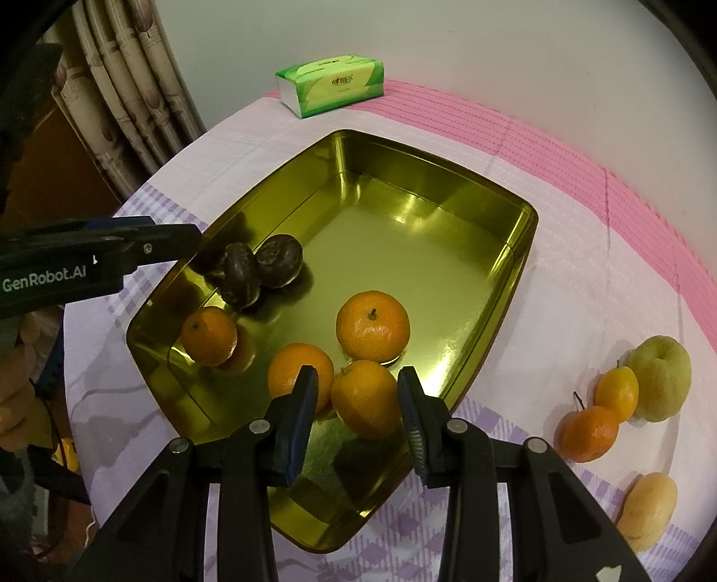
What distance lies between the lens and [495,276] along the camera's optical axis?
0.18m

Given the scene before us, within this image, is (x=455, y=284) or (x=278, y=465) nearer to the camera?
(x=278, y=465)

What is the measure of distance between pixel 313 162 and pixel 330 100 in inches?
7.41

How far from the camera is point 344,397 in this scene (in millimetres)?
122

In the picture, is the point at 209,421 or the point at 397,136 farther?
the point at 397,136

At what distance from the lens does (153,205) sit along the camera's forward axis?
263mm

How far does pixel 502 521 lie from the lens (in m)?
0.11

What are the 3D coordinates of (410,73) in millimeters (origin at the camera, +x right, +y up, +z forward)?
(89, 380, 327)

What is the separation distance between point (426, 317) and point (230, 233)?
14.7 centimetres

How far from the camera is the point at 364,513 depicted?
0.09 metres

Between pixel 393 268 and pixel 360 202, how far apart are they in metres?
0.07

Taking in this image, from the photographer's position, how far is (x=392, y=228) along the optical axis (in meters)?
0.21

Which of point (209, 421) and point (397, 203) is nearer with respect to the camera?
point (209, 421)

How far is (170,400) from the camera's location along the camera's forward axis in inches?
5.15

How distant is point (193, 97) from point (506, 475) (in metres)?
1.22

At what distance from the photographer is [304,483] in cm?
13.4

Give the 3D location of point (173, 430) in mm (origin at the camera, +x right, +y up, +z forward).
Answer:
(-131, -90, 152)

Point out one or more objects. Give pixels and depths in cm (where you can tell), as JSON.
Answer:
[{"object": "green tissue box", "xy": [330, 85], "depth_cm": 28.0}, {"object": "green apple", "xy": [661, 378]}, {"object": "gold metal tray", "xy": [516, 278], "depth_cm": 13.0}, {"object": "pale yellow fruit", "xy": [648, 511]}, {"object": "orange", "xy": [365, 396], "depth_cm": 11.9}]
